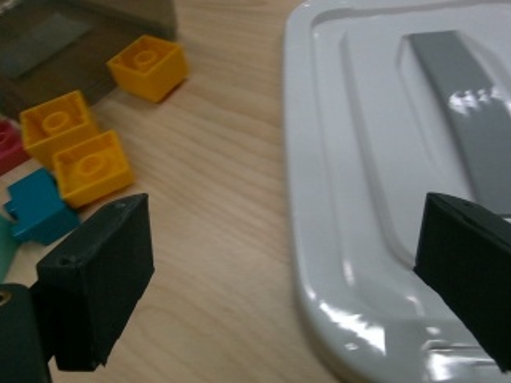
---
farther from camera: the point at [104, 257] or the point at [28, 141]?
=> point at [28, 141]
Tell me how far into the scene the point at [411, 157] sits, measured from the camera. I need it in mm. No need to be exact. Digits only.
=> 153
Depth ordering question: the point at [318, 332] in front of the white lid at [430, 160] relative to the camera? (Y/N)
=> Y.
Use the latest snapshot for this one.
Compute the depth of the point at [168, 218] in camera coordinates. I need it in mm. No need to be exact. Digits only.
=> 159
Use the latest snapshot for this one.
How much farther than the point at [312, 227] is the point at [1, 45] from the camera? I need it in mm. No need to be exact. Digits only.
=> 131
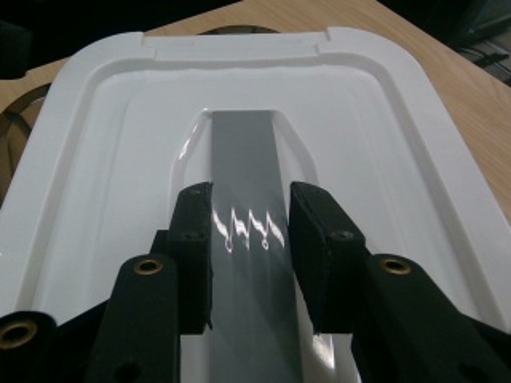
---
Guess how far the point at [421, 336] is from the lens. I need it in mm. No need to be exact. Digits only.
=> 56
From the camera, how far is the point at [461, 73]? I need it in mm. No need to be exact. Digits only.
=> 389
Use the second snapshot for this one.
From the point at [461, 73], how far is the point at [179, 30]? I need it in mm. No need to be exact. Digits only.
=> 317
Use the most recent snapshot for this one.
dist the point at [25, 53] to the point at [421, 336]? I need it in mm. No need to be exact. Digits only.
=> 162
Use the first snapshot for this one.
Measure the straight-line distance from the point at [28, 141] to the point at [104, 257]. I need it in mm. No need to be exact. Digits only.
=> 133
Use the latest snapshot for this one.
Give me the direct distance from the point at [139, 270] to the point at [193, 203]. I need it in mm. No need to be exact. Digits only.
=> 28
